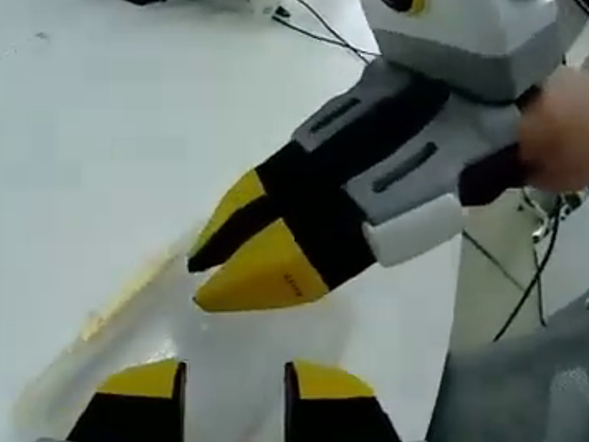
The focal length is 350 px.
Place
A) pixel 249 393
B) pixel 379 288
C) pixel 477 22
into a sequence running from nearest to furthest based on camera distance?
pixel 477 22 < pixel 249 393 < pixel 379 288

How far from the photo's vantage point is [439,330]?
0.322m

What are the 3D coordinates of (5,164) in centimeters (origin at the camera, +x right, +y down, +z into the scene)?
(-23.5, -4.4, 21.3)

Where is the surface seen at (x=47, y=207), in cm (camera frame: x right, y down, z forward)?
(-18.4, -0.8, 21.5)

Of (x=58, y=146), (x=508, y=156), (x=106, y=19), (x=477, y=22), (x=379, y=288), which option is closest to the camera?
(x=477, y=22)

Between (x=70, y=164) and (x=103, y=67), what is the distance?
0.537 feet

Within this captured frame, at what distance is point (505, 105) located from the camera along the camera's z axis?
100 millimetres

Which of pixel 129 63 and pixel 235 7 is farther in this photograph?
pixel 235 7

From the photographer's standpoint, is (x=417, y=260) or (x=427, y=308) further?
(x=417, y=260)

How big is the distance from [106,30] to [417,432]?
59.0 centimetres

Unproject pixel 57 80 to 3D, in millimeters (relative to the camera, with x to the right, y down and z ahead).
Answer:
(-251, -152, 291)

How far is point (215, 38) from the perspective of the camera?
1.575ft

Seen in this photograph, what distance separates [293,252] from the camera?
11.0 cm

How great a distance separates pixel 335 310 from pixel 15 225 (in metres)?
0.258

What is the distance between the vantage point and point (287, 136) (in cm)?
39.4

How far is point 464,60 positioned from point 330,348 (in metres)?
0.221

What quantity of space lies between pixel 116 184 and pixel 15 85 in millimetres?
184

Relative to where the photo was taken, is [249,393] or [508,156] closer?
[508,156]

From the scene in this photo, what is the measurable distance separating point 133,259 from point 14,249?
90 millimetres

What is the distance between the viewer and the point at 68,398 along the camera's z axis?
15.6cm

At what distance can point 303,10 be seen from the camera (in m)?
0.765

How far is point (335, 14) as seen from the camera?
2.859 feet

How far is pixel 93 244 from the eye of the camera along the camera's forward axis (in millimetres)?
220
